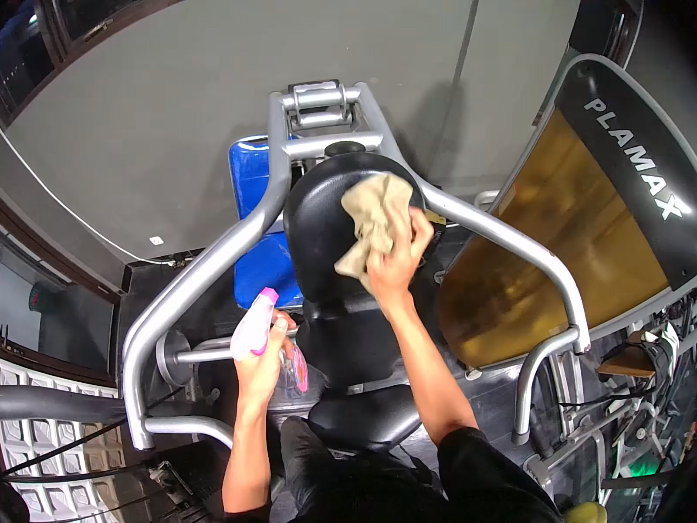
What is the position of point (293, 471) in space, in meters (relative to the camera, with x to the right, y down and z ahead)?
(-0.137, 0.557, 0.539)

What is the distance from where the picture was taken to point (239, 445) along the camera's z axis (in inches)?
10.41

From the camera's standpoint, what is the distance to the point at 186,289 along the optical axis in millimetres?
423

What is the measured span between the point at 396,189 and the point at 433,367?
0.26 m

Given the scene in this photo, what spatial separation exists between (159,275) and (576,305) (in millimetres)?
2125

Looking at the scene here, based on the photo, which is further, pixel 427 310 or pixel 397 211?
pixel 427 310

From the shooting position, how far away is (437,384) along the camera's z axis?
34.9cm

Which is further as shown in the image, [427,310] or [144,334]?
[427,310]

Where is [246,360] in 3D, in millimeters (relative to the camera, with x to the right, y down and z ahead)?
(-115, 113, 274)

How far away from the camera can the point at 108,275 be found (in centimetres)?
142.9

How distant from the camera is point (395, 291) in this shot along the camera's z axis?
37.3cm

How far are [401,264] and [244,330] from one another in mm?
209

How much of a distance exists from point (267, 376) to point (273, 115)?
602 millimetres

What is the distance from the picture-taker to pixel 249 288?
45.44 inches

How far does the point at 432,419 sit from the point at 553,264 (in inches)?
16.93

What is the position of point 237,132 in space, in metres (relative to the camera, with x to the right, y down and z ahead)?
(-0.450, -0.540, 0.950)

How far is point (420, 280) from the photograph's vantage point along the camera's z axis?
5.075ft

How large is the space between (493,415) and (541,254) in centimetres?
116.2

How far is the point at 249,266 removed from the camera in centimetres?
117.8

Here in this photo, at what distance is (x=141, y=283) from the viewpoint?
1.48 metres
